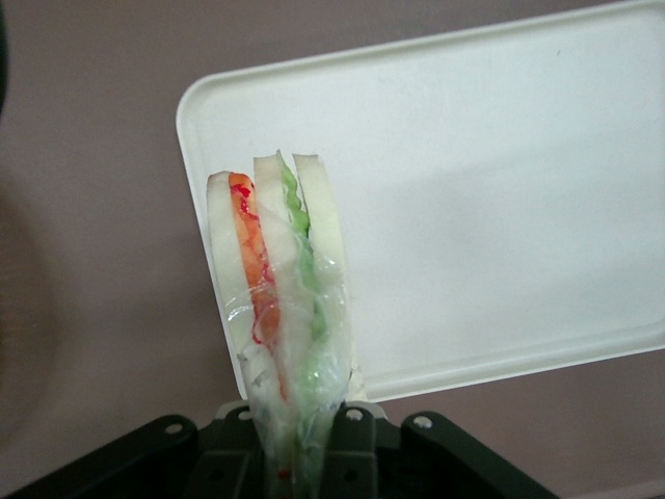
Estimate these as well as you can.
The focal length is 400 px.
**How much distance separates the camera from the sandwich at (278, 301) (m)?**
Its depth is about 0.127 metres.

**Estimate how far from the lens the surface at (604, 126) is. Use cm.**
30.5 centimetres from the camera.

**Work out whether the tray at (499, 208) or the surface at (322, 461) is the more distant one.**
The tray at (499, 208), it's more distant.

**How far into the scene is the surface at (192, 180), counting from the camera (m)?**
Around 0.296 metres.

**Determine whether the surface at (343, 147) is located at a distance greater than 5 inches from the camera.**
Yes.

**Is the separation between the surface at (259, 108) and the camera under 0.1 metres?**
No.

